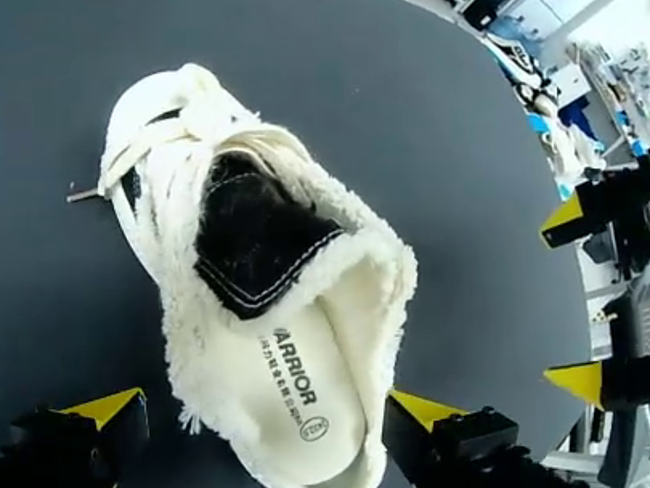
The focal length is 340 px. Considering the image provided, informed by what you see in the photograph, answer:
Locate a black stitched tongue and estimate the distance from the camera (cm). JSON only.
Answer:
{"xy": [260, 244], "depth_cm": 9.5}

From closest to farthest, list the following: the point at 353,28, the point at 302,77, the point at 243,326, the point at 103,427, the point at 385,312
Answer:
the point at 103,427 < the point at 243,326 < the point at 385,312 < the point at 302,77 < the point at 353,28

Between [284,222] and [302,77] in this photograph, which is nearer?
[284,222]

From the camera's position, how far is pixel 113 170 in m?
0.133

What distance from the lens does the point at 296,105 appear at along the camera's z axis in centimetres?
25.6

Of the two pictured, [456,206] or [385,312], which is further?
[456,206]

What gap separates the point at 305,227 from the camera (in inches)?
3.72

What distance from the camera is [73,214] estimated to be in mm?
158

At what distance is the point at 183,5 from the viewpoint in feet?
0.808

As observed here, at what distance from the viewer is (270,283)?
3.40 inches

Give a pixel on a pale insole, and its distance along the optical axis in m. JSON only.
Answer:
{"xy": [299, 389], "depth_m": 0.160}

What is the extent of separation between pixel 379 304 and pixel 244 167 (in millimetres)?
72

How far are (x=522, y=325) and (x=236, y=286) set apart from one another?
0.330m

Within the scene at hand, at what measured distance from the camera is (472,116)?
0.386 meters

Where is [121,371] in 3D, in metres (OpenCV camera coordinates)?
(-0.107, 0.067, 0.147)

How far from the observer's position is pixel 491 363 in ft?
0.895

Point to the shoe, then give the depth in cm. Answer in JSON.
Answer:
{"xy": [255, 276], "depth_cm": 9.0}

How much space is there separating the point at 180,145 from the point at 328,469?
6.62 inches

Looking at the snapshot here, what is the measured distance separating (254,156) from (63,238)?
126 millimetres

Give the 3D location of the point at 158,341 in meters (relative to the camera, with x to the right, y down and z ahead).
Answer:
(-0.089, 0.052, 0.162)
